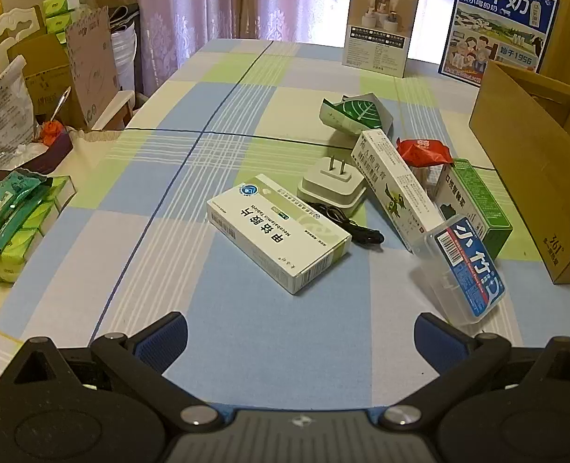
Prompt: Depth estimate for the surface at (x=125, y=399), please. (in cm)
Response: 6.1 centimeters

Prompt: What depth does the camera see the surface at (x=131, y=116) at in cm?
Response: 140.8 centimeters

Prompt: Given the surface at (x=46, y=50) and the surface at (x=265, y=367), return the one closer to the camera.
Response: the surface at (x=265, y=367)

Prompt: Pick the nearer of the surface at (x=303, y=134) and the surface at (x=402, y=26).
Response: the surface at (x=303, y=134)

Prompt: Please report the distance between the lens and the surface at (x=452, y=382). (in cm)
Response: 6.8 centimeters

